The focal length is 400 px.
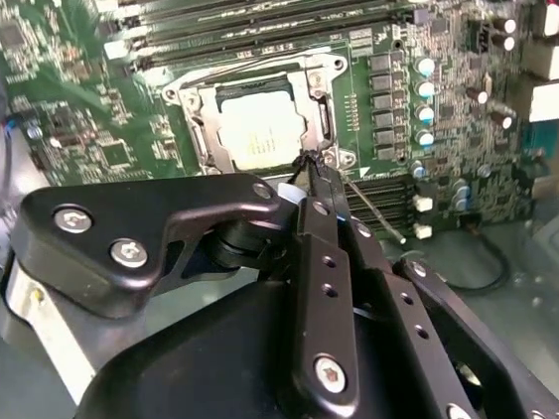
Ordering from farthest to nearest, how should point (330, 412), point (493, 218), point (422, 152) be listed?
point (493, 218), point (422, 152), point (330, 412)

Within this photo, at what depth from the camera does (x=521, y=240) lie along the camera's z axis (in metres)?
0.223

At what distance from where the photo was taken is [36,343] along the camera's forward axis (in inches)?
3.23

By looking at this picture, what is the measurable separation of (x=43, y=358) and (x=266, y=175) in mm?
171

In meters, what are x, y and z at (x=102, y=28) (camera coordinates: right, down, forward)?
(-0.085, -0.088, 0.190)

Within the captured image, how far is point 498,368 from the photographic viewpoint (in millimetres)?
91

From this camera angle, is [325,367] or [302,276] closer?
[325,367]

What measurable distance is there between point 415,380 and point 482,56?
0.641 ft

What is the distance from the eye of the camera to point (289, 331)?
0.074 metres

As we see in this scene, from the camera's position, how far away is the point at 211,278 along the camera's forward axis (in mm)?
114

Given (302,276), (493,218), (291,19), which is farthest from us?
(493,218)

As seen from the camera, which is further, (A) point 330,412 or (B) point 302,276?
(B) point 302,276

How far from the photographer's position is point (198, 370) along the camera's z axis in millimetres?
64

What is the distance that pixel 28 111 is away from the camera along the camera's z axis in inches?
9.10

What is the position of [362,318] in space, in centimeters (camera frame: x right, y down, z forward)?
(2.0, 2.6, 9.4)

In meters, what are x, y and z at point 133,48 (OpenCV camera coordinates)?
(-0.076, -0.084, 0.204)

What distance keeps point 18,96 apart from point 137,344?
223mm

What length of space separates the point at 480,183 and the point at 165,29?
0.674 ft

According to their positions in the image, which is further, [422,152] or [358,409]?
[422,152]

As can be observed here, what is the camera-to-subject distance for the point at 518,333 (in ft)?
0.622

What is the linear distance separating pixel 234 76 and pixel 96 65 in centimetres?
7.7

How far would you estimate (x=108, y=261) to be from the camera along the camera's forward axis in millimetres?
71
